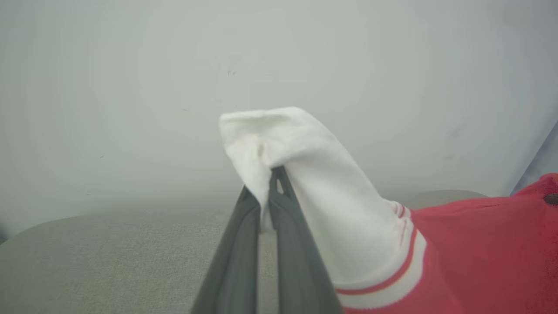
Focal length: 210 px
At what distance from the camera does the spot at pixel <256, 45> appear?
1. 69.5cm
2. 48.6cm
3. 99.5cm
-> 2. 48.6cm
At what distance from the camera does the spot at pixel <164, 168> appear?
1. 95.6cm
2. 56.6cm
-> 2. 56.6cm
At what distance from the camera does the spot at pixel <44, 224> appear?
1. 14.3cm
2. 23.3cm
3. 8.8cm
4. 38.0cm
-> 4. 38.0cm
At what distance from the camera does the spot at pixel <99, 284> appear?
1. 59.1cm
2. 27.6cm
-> 2. 27.6cm
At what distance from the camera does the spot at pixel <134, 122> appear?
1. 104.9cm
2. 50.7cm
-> 2. 50.7cm
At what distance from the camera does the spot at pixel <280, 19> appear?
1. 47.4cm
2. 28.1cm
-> 1. 47.4cm
